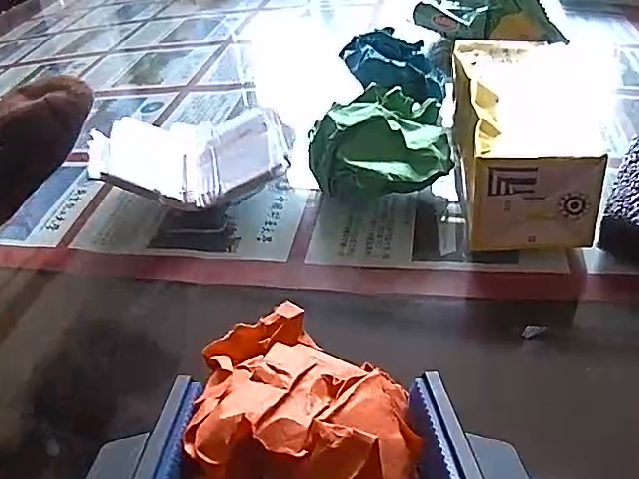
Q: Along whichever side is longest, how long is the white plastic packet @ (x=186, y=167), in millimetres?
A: Around 79 millimeters
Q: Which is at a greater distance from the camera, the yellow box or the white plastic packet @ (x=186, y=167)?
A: The white plastic packet
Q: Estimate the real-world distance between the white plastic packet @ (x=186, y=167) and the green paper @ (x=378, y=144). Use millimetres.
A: Around 79 millimeters
